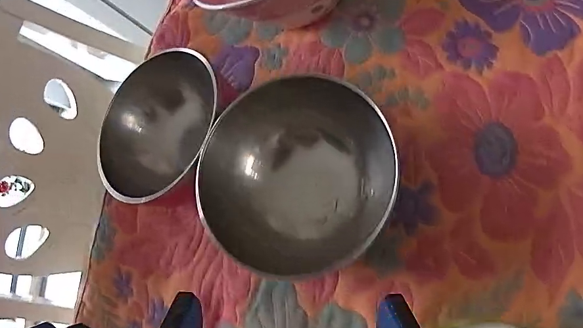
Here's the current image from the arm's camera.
Measured across, the steel bowl located at [296, 177] comes to 109 mm.
Measured from the camera, the steel bowl located at [296, 177] is 235 mm away.
